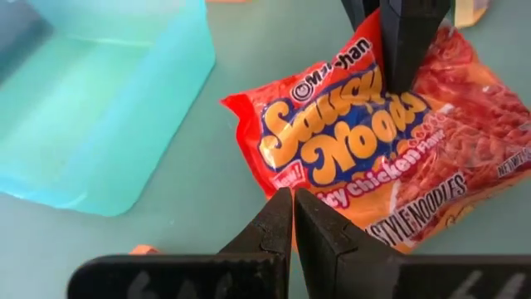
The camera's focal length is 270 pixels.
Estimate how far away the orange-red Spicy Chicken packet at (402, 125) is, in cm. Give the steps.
True span ~ 11.0 cm
Edge pixels: (295, 187), (493, 73)
Span in the image = sqrt((493 - 295)**2 + (187 - 73)**2) = 228 px
Depth = focal length * true span / span in the image = 270 * 11.0 / 228 = 13.0 cm
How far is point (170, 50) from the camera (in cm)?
18.7
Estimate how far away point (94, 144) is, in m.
0.150
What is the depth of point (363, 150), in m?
0.120
